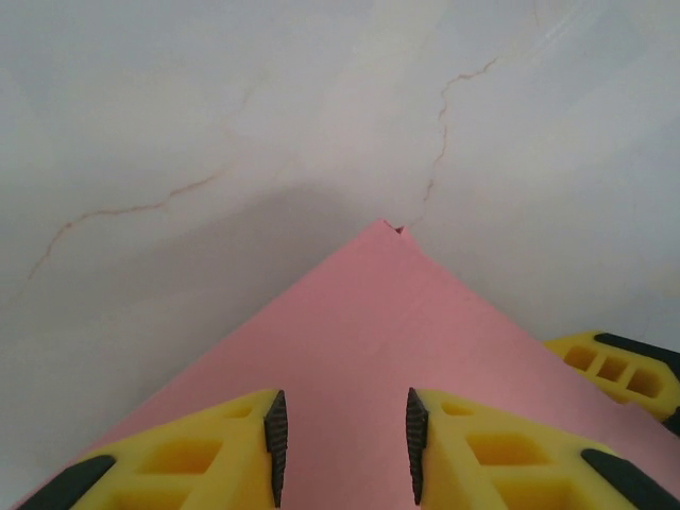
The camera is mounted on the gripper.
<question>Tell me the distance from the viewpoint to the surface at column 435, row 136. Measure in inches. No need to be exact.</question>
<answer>10 inches.</answer>
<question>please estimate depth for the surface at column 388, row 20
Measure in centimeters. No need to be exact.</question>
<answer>28 centimeters.</answer>
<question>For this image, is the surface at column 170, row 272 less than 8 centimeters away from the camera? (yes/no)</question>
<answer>No.</answer>
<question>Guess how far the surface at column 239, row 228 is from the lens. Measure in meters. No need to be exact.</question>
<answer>0.20 meters.</answer>
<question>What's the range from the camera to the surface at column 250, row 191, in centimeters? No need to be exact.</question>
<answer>21 centimeters.</answer>
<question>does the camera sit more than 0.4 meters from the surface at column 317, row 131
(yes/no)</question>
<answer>No.</answer>
